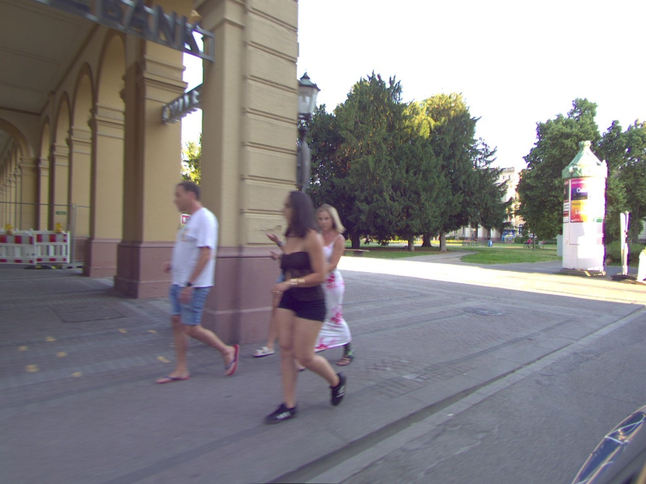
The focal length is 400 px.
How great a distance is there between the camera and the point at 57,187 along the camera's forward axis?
15.2 meters

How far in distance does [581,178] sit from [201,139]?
16.5m

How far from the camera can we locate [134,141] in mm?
7852

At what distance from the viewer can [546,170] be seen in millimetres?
36031

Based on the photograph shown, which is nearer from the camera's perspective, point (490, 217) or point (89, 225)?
point (89, 225)

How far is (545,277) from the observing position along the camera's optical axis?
46.7ft

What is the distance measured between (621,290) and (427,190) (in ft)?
63.6

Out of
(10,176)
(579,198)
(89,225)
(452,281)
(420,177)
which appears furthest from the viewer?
(420,177)

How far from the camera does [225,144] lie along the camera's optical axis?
16.1ft

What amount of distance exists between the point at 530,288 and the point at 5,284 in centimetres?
1309

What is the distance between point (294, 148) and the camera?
557 centimetres

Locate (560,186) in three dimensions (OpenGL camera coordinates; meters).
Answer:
(19.58, 4.42, -34.53)

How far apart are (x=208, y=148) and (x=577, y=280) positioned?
13.2m

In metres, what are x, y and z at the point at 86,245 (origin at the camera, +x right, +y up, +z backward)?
(-6.56, -0.09, -10.71)

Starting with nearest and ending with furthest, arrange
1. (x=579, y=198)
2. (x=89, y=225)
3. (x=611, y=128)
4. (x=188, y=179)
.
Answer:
1. (x=188, y=179)
2. (x=89, y=225)
3. (x=579, y=198)
4. (x=611, y=128)

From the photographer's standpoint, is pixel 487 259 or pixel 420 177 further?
pixel 420 177

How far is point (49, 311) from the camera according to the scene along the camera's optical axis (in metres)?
5.93

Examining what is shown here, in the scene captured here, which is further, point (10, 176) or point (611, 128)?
point (611, 128)

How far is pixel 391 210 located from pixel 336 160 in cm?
1536

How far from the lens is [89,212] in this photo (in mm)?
10806

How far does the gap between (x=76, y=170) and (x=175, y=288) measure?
1176 centimetres

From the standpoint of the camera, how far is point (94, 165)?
10.5 metres

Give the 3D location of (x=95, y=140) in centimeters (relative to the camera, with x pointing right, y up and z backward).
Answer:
(-614, 265, -1041)
